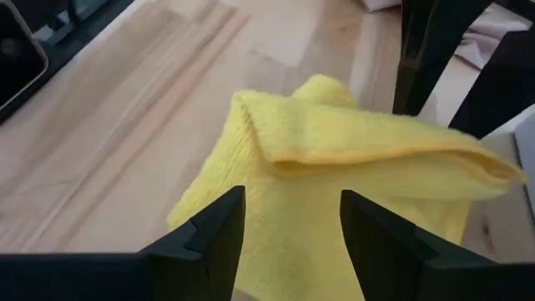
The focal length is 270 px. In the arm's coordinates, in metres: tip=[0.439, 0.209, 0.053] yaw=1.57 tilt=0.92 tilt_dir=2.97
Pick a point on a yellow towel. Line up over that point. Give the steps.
Yellow towel: pixel (305, 147)
Spot straight below the gripper: (272, 222)
Error right in the image ≈ 0.008 m
Error up in the image ≈ 0.026 m
Image right, in the arm's axes = (cos(yaw), sin(yaw)) = (cos(1.57), sin(1.57)) = (0.001, 1.000)
Image up, in the arm's axes = (-sin(yaw), cos(yaw)) = (-1.000, 0.001)
Move = error right × image right + error up × image up = 0.008 × (0.001, 1.000) + 0.026 × (-1.000, 0.001) = (-0.026, 0.008) m
New position = tip + move = (0.439, 0.209) + (-0.026, 0.008) = (0.413, 0.217) m
Length of the move = √((-0.026)² + 0.008²) = 0.027 m
Already lined up (within 0.02 m)? 0.027 ≥ 0.02, so no
